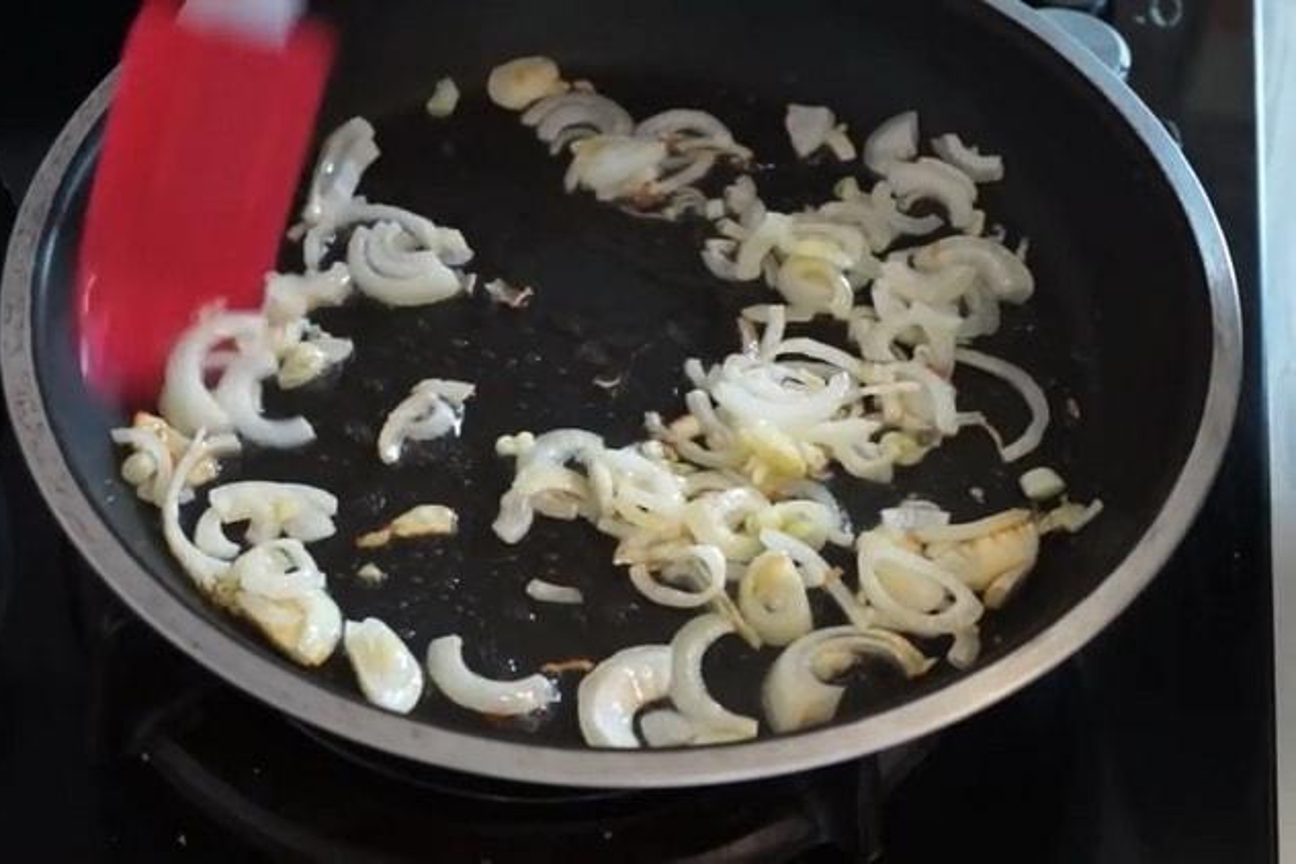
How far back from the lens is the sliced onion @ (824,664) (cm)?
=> 63.6
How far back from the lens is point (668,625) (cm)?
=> 65.1
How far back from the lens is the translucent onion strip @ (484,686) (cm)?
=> 63.2
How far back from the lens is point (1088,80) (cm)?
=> 70.7
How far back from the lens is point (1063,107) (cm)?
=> 72.0
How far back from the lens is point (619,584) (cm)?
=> 65.9
